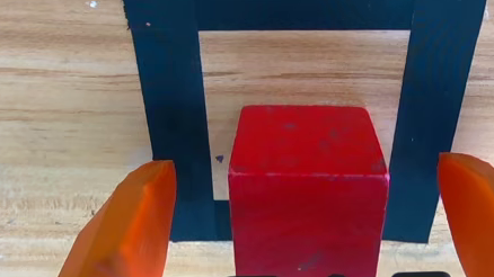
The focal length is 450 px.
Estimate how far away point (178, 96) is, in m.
0.14
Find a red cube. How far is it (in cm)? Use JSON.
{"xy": [309, 193], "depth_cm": 10.5}
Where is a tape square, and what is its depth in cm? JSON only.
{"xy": [167, 90], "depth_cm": 14.0}
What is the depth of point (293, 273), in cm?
11.8
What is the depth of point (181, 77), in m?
0.14
